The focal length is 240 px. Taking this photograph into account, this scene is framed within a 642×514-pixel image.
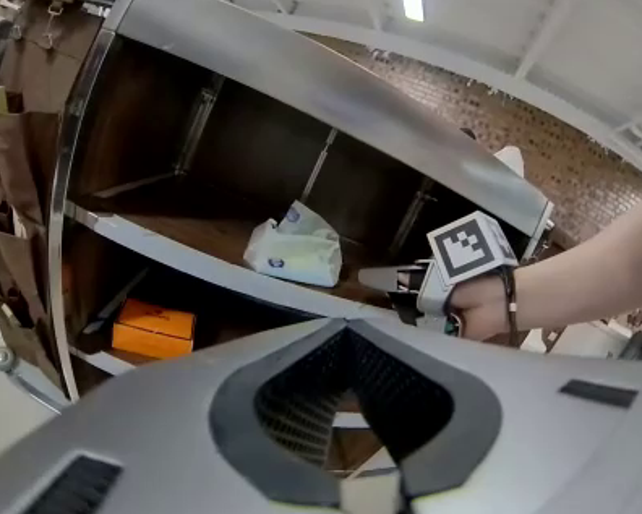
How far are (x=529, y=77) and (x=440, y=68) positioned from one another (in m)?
0.977

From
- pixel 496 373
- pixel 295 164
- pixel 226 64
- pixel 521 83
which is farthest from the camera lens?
pixel 521 83

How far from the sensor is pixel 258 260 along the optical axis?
0.357 metres

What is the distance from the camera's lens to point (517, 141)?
179.3 centimetres

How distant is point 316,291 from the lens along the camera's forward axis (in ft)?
1.266

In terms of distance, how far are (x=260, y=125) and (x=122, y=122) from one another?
37.0 centimetres

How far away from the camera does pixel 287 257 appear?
1.243 ft

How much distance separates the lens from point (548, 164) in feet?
5.700

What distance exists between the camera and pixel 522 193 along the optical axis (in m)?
0.334

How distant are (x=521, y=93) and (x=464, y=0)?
1.090 meters

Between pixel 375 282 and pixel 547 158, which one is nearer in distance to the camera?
pixel 375 282

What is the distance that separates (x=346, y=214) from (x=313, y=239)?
347 millimetres

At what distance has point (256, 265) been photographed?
358mm

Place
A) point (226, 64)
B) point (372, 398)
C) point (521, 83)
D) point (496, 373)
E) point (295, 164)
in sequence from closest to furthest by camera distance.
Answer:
point (496, 373) → point (372, 398) → point (226, 64) → point (295, 164) → point (521, 83)

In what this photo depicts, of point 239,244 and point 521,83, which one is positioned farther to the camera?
point 521,83

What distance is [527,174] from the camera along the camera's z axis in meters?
1.834

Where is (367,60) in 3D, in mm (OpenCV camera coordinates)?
(484, -2052, 2020)

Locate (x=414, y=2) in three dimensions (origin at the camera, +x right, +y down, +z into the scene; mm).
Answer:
(706, -1879, 1137)

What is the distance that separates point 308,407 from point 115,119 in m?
0.427

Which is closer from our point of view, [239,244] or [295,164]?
[239,244]

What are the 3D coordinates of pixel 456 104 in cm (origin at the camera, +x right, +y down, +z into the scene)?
(135.0, -145.3, 189.3)

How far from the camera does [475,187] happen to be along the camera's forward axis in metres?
0.311

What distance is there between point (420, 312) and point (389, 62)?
2724 millimetres
